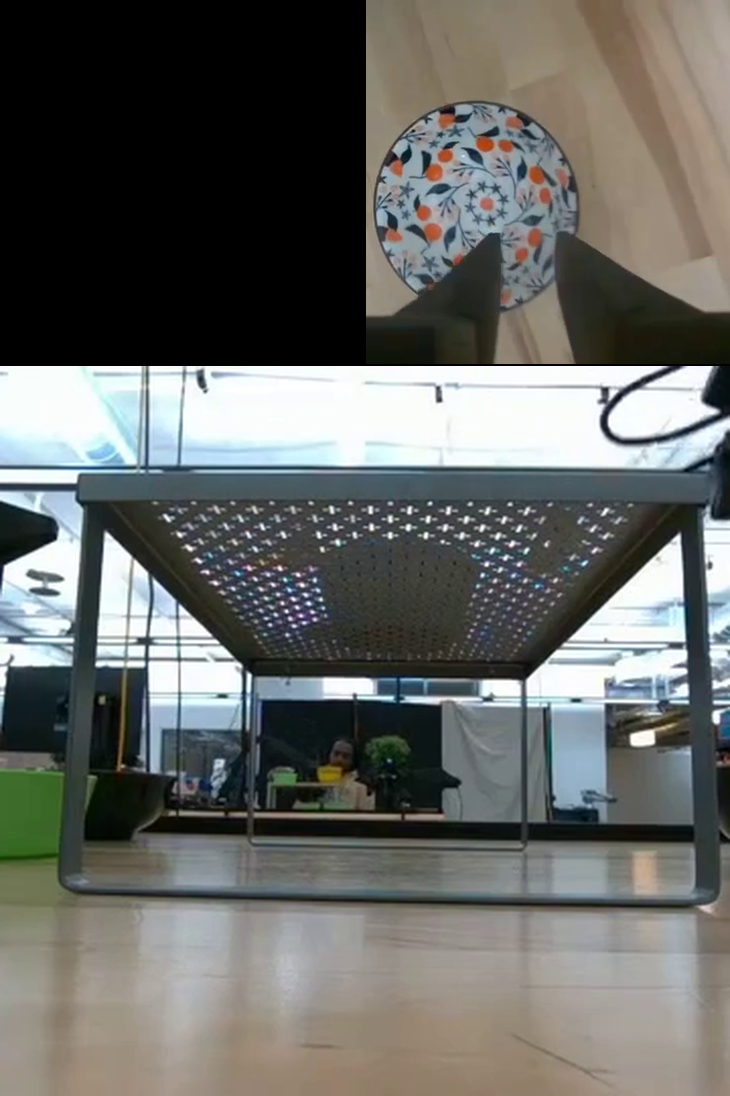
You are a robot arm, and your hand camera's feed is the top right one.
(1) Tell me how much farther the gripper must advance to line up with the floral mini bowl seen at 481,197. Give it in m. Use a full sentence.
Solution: The approach-axis offset between the TCP and the floral mini bowl seen at 481,197 is 0.122 metres.
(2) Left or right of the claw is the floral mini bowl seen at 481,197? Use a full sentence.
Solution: Relative to my fingers, the floral mini bowl seen at 481,197 is on my left.
